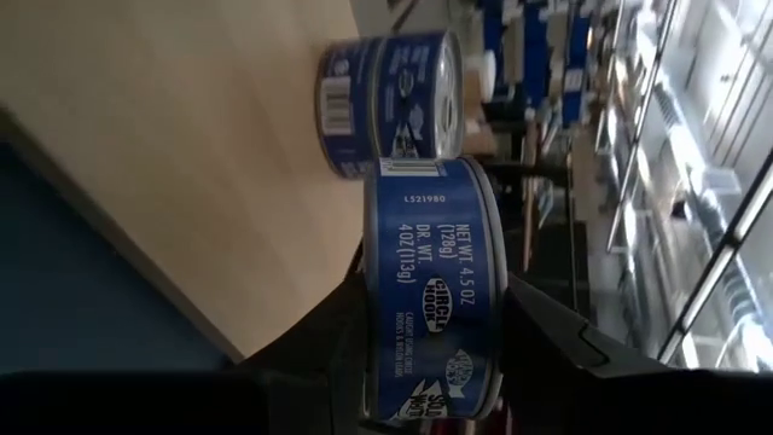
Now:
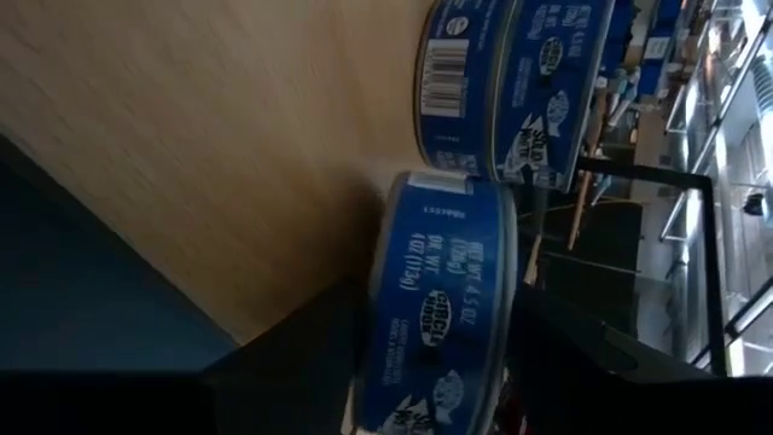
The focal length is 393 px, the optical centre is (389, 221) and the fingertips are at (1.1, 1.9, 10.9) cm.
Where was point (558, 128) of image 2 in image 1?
[420, 133]
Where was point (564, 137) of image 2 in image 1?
[425, 138]
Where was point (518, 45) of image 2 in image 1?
[384, 78]
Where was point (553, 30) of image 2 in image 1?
[406, 66]
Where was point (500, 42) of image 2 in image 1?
[372, 77]
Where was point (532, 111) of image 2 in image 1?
[399, 123]
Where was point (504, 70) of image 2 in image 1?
[376, 96]
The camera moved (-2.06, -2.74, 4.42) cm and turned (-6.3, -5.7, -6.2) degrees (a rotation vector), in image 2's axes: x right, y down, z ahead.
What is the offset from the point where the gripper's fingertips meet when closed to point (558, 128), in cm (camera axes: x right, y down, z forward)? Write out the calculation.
Match in image 1: (420, 133)
Lens distortion: small
Without the rotation = (420, 133) rotated by (6.3, 5.7, 6.2) degrees = (474, 91)
Shift in x = 474 − 558 = -84 px
Pixels from centre = 474 − 389 = 85 px
Depth = (focal length × move right − pixels from centre × move ahead) ÷ shift = (393 × (-2.06) − 85 × 4.42) ÷ (-84) = (-809.58 − 375.7) ÷ (-84) = -1185.28 ÷ (-84) = 14.1 cm
Right of the camera = (x − centre x) × depth ÷ focal length = (558 − 389) × 14.1 ÷ 393 = 6.1 cm
Down from the camera = (y − centre y) × depth ÷ focal length = (128 − 221) × 14.1 ÷ 393 = -3.3 cm
From the fingertips = (right, down, depth) − fingertips = (6.1, -3.3, 14.1) − (1.1, 1.9, 10.9) = (5.0, -5.2, 3.2) cm
Between the fingers? no
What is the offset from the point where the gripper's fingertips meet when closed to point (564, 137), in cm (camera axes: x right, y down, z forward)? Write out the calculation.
Match in image 1: (425, 138)
Lens distortion: small
Without the rotation = (425, 138) rotated by (6.3, 5.7, 6.2) degrees = (478, 97)
Shift in x = 478 − 564 = -86 px
Pixels from centre = 478 − 389 = 89 px
Depth = (focal length × move right − pixels from centre × move ahead) ÷ shift = (393 × (-2.06) − 89 × 4.42) ÷ (-86) = (-809.58 − 393.38) ÷ (-86) = -1202.96 ÷ (-86) = 14.0 cm
Right of the camera = (x − centre x) × depth ÷ focal length = (564 − 389) × 14.0 ÷ 393 = 6.2 cm
Down from the camera = (y − centre y) × depth ÷ focal length = (137 − 221) × 14.0 ÷ 393 = -3.0 cm
From the fingertips = (right, down, depth) − fingertips = (6.2, -3.0, 14.0) − (1.1, 1.9, 10.9) = (5.1, -4.9, 3.1) cm
Between the fingers? no
